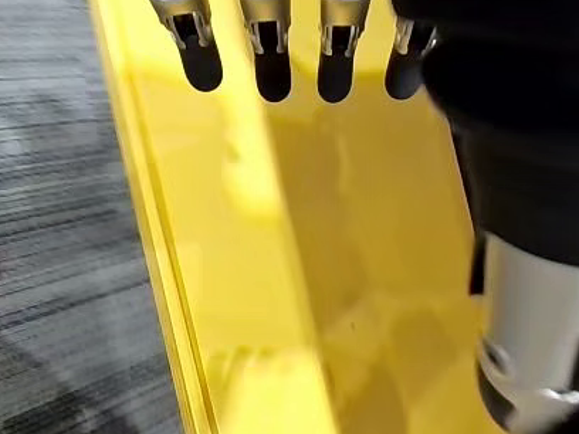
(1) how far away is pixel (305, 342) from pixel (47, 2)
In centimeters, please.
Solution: About 56.5 cm.
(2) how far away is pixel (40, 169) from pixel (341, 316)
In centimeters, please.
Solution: About 43.1 cm.
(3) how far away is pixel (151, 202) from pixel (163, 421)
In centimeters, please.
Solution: About 38.7 cm.
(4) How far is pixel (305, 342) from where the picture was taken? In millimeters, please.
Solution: About 412 mm.
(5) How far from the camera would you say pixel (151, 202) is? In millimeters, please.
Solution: About 347 mm.
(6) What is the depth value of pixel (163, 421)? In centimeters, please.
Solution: About 60.1 cm.
